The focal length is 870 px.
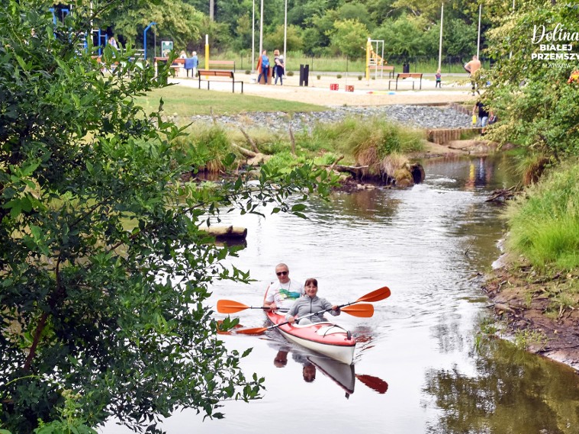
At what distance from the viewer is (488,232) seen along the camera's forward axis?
16.8m

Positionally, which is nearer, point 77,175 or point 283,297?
point 77,175

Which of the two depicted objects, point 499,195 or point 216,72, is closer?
point 499,195

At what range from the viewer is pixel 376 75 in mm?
47560

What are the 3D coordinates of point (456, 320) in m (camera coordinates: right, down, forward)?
(2.22, 1.38, 11.53)

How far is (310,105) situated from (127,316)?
2665cm

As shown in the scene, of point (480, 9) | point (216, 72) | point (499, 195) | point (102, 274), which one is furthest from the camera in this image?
point (480, 9)

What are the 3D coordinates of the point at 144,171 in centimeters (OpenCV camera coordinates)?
(-76, -24, 456)

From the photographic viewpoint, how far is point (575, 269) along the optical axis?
11.8m

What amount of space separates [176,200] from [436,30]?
52427mm

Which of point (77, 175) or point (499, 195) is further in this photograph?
point (499, 195)

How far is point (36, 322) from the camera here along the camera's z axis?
5087mm

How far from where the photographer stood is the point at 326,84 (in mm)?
42062

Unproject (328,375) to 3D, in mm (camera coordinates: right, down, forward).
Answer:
(445, 1815, 9914)

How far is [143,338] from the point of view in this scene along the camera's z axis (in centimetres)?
473

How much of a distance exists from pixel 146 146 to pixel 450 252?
11.2 metres

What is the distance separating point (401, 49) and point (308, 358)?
46466 millimetres

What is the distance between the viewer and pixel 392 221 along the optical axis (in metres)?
17.9

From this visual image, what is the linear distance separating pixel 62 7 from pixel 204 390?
33.2 m

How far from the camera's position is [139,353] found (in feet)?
15.8

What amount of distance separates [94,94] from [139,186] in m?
0.54

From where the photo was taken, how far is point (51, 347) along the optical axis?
480 cm

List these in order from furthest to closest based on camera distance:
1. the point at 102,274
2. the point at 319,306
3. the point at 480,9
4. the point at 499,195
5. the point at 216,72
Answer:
1. the point at 480,9
2. the point at 216,72
3. the point at 499,195
4. the point at 319,306
5. the point at 102,274
